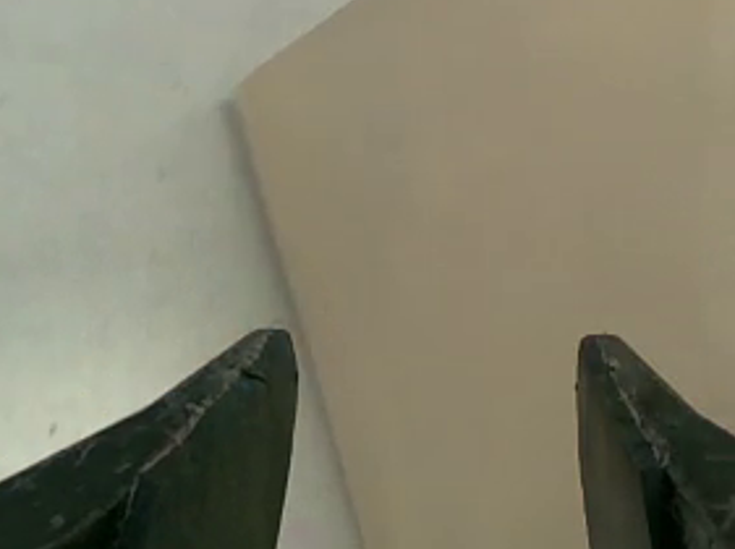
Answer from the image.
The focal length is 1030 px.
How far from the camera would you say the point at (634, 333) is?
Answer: 11.3 in
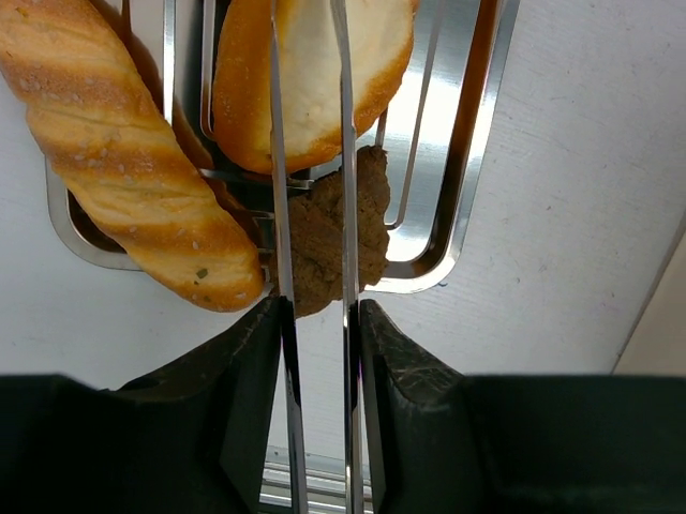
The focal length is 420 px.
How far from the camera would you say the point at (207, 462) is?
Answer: 2.8 in
